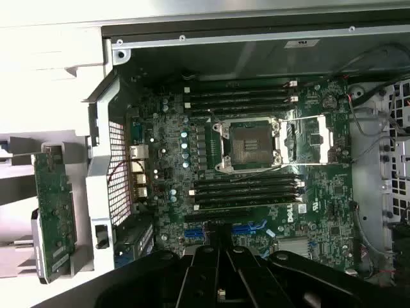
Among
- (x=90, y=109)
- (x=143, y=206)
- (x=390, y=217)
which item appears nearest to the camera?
(x=90, y=109)

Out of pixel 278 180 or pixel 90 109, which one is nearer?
pixel 90 109

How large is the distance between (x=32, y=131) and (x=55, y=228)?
150 millimetres

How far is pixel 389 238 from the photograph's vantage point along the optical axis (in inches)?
14.47

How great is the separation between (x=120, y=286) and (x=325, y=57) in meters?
0.30

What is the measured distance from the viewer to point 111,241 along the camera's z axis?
204 mm

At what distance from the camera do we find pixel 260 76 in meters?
0.34

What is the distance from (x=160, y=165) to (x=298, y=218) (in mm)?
208

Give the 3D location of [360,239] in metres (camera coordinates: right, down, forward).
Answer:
(0.226, 0.119, 0.360)

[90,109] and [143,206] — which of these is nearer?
[90,109]

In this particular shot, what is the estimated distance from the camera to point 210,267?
0.301ft

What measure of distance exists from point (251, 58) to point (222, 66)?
0.04 metres

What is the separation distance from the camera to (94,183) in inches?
7.90

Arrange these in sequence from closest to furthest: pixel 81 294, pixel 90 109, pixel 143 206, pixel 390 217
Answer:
pixel 81 294, pixel 90 109, pixel 143 206, pixel 390 217

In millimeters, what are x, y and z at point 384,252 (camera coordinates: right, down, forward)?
(265, 140, 367)

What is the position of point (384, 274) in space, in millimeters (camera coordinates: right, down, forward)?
(262, 171, 362)

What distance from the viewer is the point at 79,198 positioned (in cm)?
36.4

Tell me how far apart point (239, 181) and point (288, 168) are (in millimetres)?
72

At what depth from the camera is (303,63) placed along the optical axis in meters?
0.30

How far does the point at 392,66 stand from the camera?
1.101ft

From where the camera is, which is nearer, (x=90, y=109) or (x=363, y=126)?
(x=90, y=109)

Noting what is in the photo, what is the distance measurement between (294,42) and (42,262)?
1.188 ft

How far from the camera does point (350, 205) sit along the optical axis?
35.4 centimetres
